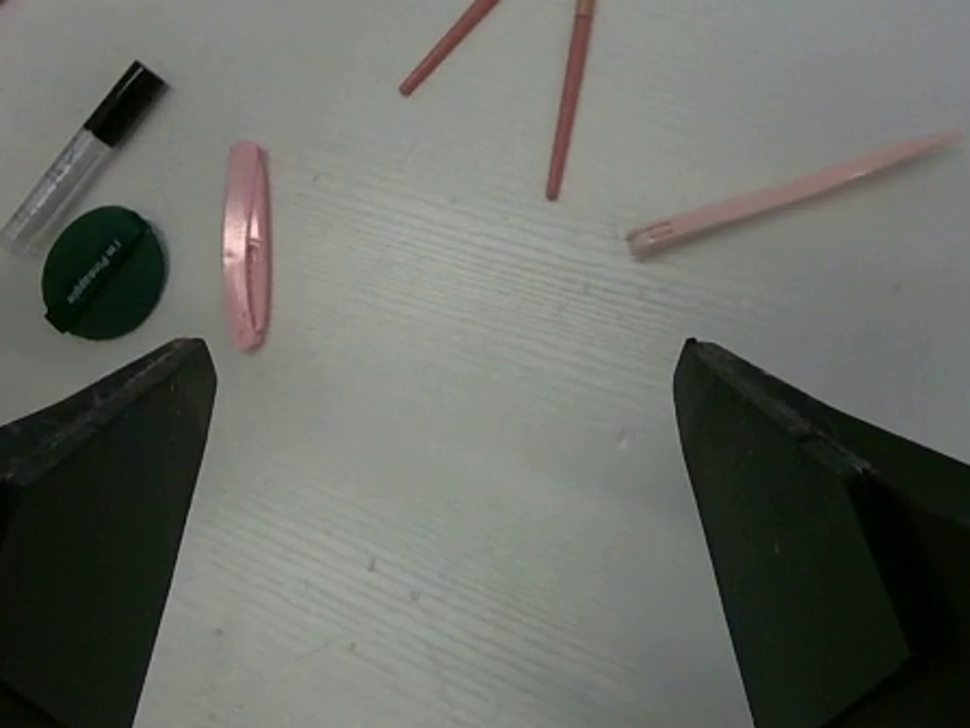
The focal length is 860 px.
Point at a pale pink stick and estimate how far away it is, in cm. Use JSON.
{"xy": [659, 235], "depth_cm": 27.9}
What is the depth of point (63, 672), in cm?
9.4
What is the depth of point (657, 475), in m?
0.269
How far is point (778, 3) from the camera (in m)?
0.291
